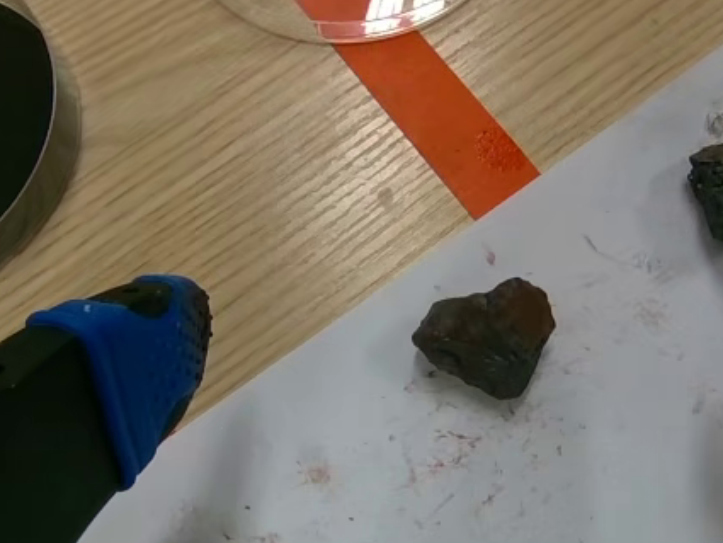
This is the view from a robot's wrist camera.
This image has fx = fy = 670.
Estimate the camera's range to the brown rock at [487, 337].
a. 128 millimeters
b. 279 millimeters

a

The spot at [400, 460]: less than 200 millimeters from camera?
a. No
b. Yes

b

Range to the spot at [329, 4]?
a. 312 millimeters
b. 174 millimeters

b

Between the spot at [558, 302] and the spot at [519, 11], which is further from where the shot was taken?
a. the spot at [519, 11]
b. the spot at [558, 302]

a

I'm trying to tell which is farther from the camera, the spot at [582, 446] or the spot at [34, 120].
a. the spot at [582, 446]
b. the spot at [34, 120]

b

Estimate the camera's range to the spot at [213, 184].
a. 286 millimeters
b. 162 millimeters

b

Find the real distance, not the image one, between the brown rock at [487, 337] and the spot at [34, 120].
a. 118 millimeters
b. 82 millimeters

a

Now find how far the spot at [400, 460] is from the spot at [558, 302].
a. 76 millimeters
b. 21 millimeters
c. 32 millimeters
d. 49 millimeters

d

